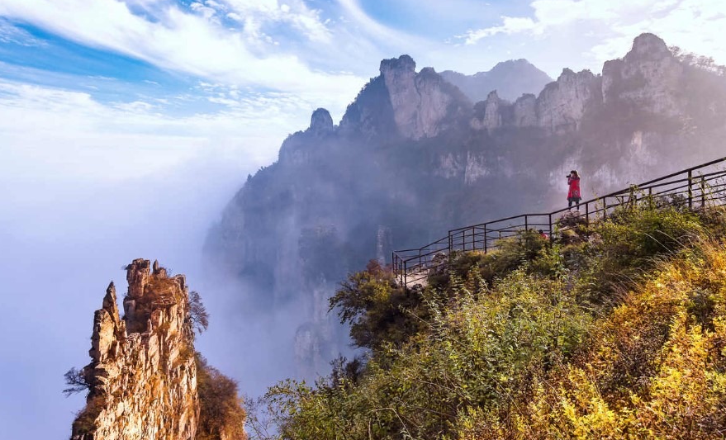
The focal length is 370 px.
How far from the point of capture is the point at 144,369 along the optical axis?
14744 millimetres

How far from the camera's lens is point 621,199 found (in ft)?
27.8

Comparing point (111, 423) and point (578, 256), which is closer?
point (578, 256)

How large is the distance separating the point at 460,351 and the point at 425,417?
91cm

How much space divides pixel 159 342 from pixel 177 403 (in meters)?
3.19

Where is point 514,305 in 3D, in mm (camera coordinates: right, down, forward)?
(2373, 1325, 5777)

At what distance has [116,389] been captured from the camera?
12470 mm

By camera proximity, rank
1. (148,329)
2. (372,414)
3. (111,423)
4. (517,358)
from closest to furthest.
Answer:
(517,358) < (372,414) < (111,423) < (148,329)

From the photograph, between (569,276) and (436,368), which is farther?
(569,276)

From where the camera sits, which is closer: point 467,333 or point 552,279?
point 467,333

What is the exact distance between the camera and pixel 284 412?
18.9 ft

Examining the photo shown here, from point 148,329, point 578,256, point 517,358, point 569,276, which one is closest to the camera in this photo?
point 517,358

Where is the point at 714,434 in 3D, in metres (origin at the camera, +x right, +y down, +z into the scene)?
(1.76, 1.07, 1.86)

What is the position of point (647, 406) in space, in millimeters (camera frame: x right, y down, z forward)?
(1661, 1087, 2166)

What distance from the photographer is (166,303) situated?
58.8 ft

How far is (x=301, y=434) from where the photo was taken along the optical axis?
5.03 metres

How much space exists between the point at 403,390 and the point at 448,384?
86cm

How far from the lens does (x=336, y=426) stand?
15.6 ft

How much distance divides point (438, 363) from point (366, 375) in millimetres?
5004

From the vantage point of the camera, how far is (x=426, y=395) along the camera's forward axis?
4.34 m

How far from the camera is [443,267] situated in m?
14.3

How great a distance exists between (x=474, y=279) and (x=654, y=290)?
6688mm

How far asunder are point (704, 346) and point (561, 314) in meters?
1.79
